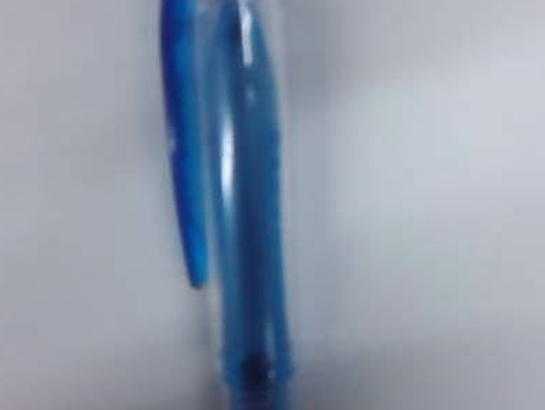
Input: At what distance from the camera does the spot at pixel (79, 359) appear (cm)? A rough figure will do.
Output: Depth: 11 centimeters.
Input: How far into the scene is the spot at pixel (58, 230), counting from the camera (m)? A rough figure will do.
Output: Looks like 0.10 meters.
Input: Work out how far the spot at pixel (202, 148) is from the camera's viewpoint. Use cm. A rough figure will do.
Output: Roughly 9 centimeters.
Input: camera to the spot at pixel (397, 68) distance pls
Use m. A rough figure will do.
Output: Looks like 0.09 meters.
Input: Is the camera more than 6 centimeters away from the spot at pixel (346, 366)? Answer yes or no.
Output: yes
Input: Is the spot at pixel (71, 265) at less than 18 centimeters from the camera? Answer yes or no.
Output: yes
